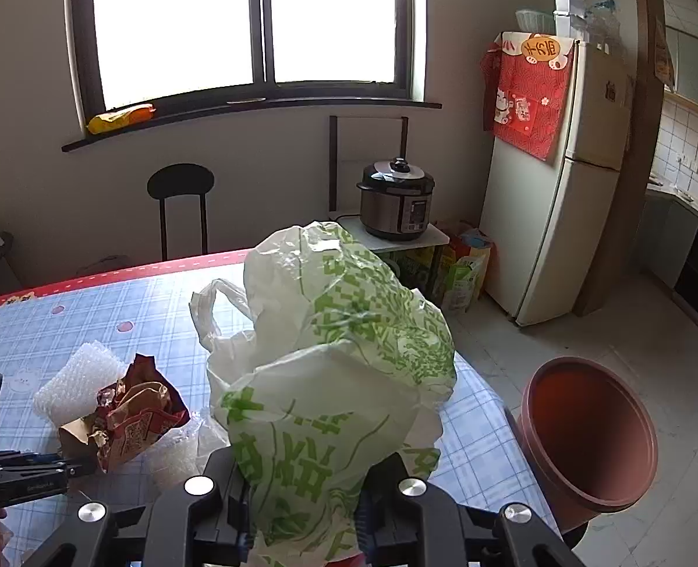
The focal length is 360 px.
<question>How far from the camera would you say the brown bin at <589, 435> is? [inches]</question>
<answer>19.1</answer>
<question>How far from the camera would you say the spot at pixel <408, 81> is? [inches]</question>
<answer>60.5</answer>
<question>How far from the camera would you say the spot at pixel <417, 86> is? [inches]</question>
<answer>59.0</answer>
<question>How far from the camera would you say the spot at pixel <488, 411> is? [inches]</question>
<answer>13.0</answer>
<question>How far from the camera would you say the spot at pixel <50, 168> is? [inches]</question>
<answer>37.5</answer>
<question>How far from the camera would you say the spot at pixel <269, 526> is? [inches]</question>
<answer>3.2</answer>
